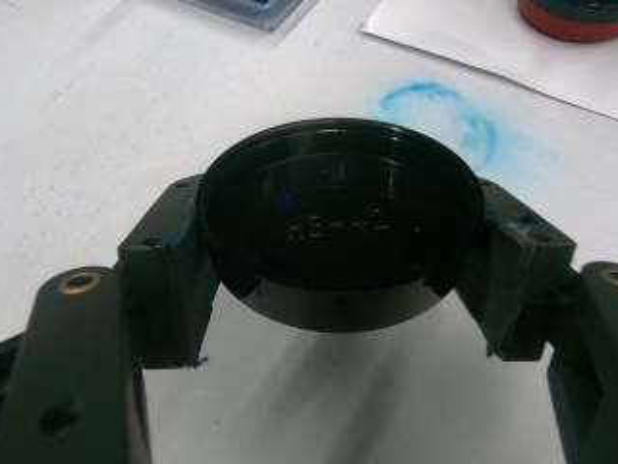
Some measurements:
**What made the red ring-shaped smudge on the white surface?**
The smudge is blue, not red; what made it isn't shown.

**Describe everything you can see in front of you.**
Two black gripper fingers hold a shiny round black cap-like object with raised lettering inside it. Below is a whitish surface with a smudged bright blue ring on it. At the top are a sheet of white paper with part of a red and dark round object on it, and the corner of a clear, bluish item.

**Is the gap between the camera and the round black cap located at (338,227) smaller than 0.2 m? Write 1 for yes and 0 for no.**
1

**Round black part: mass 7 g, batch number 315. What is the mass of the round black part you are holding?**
7 g

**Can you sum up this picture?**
A black two-fingered gripper is holding a round, shallow black object above a white surface.

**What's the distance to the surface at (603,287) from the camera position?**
0.062 m

